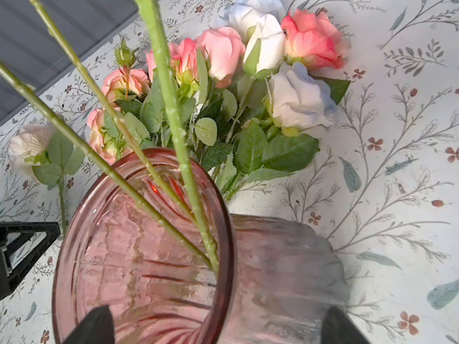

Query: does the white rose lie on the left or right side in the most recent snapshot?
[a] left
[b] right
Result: b
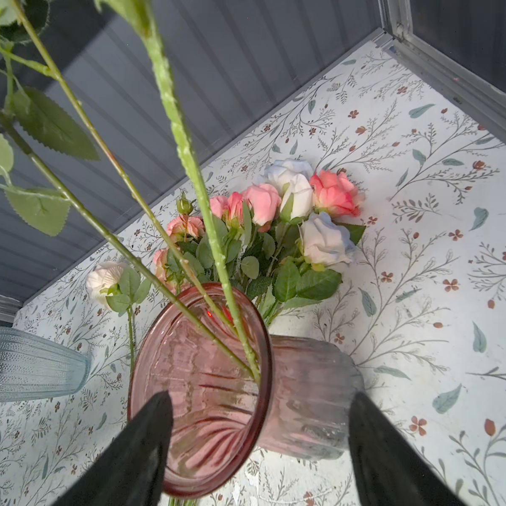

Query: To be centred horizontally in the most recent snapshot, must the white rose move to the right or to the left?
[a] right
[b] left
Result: b
